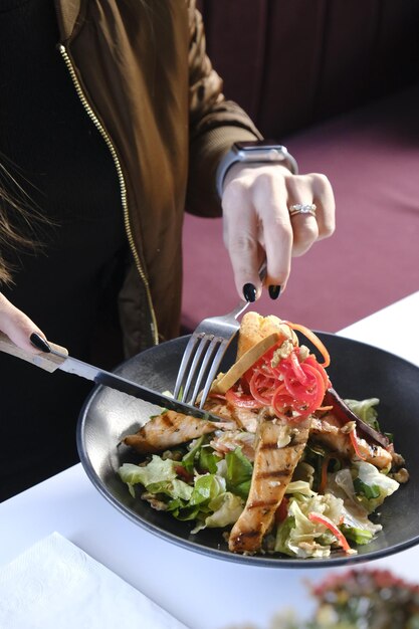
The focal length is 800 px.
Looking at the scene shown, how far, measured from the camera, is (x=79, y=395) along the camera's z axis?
1455mm

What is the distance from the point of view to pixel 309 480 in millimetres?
867

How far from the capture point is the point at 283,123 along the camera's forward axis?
250 cm

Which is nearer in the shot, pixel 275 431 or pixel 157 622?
pixel 157 622

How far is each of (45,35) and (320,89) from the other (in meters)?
1.56

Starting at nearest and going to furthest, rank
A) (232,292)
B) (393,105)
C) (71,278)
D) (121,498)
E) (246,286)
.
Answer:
1. (121,498)
2. (246,286)
3. (71,278)
4. (232,292)
5. (393,105)

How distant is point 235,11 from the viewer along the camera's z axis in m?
2.17

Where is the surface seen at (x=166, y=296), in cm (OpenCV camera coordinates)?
(-8, -3, 149)

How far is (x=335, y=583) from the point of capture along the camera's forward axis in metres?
0.22

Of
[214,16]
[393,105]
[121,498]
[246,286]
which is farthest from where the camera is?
[393,105]

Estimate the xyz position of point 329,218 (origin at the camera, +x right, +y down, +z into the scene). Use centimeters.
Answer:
(17, -14, 115)

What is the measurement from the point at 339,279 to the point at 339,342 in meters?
0.80

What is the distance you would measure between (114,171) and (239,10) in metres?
1.09

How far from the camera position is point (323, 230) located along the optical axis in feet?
3.76

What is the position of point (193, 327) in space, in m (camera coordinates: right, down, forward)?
(-0.04, 0.03, 1.75)

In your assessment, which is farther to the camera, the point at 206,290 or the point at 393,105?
the point at 393,105

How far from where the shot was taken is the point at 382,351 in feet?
3.41

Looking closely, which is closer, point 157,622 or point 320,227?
point 157,622

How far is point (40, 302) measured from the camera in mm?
1324

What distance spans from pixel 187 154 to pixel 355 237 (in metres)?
0.67

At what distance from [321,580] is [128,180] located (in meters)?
1.12

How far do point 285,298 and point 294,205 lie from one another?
0.68 metres

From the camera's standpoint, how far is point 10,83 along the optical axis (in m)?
1.15
